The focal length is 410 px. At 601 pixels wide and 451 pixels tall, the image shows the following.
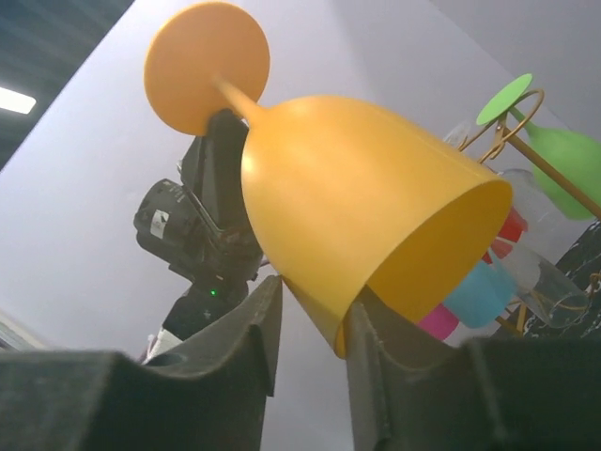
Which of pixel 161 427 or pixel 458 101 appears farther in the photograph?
pixel 458 101

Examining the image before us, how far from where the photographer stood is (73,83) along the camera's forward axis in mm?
806

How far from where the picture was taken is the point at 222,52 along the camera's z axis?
22.0cm

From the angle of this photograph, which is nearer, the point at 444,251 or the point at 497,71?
the point at 444,251

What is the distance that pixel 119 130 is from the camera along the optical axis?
81.2 centimetres

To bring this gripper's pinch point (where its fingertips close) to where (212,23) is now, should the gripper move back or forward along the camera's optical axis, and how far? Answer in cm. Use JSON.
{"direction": "forward", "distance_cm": 5.6}

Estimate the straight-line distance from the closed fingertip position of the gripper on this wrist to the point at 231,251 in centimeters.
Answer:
22.0

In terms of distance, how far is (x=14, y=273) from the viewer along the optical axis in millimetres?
848

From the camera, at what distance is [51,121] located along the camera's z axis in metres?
0.814

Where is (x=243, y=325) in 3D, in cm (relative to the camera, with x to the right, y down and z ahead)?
(-1.3, 2.3, 9.4)

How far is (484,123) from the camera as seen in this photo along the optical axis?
1.495 ft

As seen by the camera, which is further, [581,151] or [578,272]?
[578,272]

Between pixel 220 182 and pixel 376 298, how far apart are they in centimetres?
18.2

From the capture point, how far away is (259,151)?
0.155 meters

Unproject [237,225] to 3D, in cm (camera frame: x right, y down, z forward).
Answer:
(-4.5, 0.0, 29.7)

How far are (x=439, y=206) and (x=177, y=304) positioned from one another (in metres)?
0.348

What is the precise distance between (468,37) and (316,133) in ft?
2.544

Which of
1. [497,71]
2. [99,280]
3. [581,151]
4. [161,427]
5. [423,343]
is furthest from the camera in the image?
[99,280]

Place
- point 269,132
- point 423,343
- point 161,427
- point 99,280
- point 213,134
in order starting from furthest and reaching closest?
1. point 99,280
2. point 213,134
3. point 269,132
4. point 423,343
5. point 161,427

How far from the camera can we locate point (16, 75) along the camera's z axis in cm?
232.8

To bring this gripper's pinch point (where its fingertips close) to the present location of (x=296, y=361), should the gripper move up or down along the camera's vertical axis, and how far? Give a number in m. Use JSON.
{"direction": "down", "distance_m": 0.263}

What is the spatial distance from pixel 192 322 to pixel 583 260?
66.7 cm

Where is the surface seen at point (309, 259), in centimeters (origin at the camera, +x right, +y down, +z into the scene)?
(0.3, 1.1, 12.8)

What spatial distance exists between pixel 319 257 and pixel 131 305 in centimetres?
81.9

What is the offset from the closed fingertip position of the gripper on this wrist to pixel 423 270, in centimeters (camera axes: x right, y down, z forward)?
(5.1, 0.0, 3.3)

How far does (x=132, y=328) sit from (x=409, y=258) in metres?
0.803

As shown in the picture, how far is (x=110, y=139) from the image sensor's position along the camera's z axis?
815 millimetres
